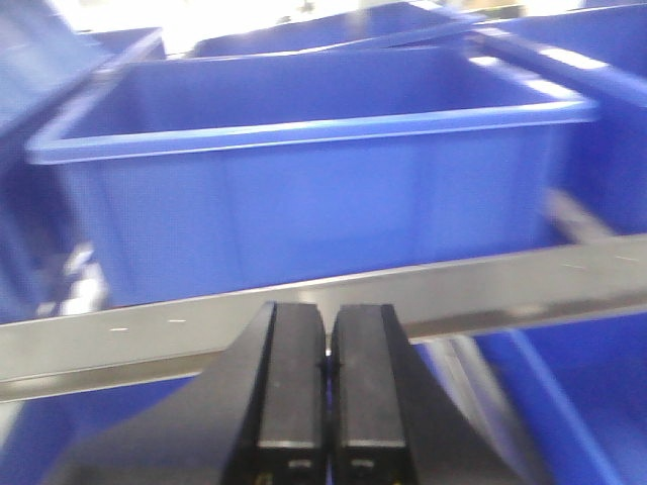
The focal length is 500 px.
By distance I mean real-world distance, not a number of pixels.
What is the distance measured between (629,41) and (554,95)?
55.8cm

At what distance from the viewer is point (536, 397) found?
0.813 meters

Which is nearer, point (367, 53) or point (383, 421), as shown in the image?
point (383, 421)

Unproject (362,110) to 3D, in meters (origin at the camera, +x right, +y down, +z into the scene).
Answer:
(0.079, -0.171, 0.779)

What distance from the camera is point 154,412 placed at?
7.3cm

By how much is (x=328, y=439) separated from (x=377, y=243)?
40.6cm

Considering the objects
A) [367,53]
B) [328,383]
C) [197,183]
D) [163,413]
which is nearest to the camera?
[163,413]

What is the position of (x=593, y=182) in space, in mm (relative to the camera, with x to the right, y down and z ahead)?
(316, -42, 564)

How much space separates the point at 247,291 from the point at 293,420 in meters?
0.404

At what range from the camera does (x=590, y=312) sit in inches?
20.02

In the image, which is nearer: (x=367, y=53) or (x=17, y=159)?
(x=17, y=159)

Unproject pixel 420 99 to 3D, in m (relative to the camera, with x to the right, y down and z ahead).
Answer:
(0.170, -0.190, 0.787)

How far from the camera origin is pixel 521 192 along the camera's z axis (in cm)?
46.4

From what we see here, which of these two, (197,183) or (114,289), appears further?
(114,289)

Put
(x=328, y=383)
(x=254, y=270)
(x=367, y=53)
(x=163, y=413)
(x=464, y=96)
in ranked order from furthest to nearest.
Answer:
(x=367, y=53)
(x=464, y=96)
(x=254, y=270)
(x=328, y=383)
(x=163, y=413)

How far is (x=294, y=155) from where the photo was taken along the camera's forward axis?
0.421 m

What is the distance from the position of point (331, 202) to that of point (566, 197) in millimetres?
321

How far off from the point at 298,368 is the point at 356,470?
2.4cm

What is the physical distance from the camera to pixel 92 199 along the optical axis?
16.82 inches

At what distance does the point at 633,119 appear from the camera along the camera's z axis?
19.73 inches

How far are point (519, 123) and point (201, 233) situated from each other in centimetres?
29.2

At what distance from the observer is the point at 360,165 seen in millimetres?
440

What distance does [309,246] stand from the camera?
1.504 ft
